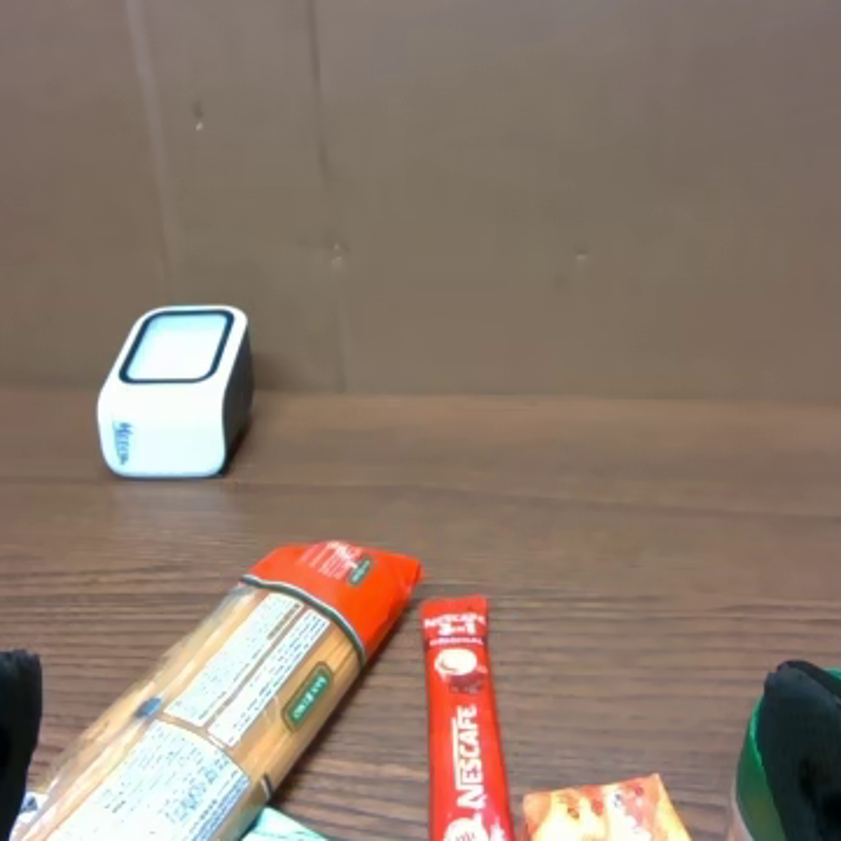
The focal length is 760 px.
Left or right of the gripper: the long pasta packet at <169, 772>?
[A] right
[B] left
[B] left
What is the full left/right, up/down, forward/back move of the jaws toward the red Nescafe stick at <466, 762>?
[A] left 0.025 metres; up 0.172 metres; forward 0.139 metres
[B] right 0.025 metres; up 0.172 metres; forward 0.139 metres
[C] left 0.025 metres; down 0.172 metres; forward 0.139 metres
[D] right 0.025 metres; down 0.172 metres; forward 0.139 metres
[D] right 0.025 metres; down 0.172 metres; forward 0.139 metres
Check whether the small orange packet at <606, 804> lies right of the TCP.
[A] No
[B] Yes
[B] Yes
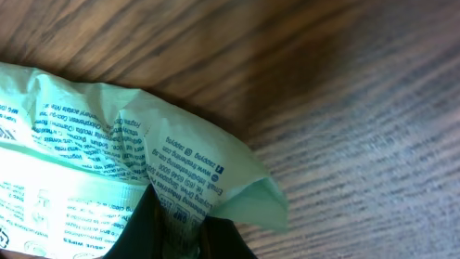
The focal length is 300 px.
Left or right of the gripper: the green packet at <70, 143>?
[A] right
[B] left
[B] left
